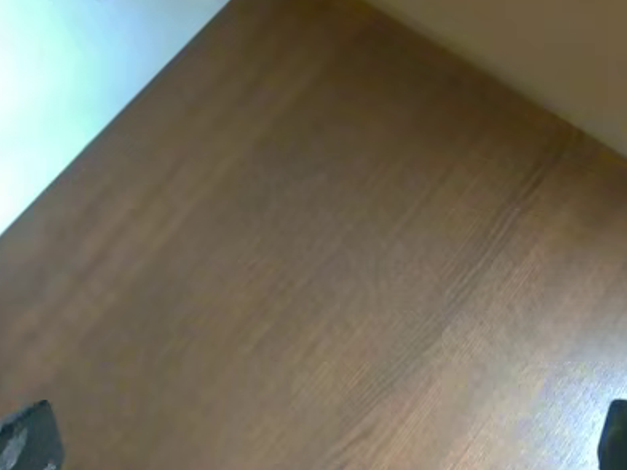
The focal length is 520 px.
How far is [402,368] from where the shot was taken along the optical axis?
1.561 ft

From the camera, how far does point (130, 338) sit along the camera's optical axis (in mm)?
508

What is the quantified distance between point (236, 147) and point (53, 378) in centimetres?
29.3

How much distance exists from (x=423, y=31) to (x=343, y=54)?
95 millimetres

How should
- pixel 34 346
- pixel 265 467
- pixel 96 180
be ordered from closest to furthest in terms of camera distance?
pixel 265 467, pixel 34 346, pixel 96 180

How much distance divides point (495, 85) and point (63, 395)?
0.545 meters

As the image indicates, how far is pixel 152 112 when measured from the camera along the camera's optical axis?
1.931 ft

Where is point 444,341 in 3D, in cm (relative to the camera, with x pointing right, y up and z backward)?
(12.3, -10.0, -48.0)

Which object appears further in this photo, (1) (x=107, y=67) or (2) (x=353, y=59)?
(2) (x=353, y=59)

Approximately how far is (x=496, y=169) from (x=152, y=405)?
41.1cm

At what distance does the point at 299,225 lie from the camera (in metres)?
0.530

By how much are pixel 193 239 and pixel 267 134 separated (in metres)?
0.139

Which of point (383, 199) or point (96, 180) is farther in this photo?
point (96, 180)

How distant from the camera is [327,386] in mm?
477

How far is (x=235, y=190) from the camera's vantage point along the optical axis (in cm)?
54.9

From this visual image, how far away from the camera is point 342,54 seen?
1.940 feet

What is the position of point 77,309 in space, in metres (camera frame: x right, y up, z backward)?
(-0.234, -0.075, -0.523)

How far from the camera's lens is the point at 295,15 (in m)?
0.615

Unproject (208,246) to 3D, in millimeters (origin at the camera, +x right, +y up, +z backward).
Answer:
(-106, -11, -531)

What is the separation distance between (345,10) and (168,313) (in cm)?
39.9

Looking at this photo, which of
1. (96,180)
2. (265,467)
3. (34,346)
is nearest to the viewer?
(265,467)

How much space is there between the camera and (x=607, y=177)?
516 mm

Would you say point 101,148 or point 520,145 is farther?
point 101,148
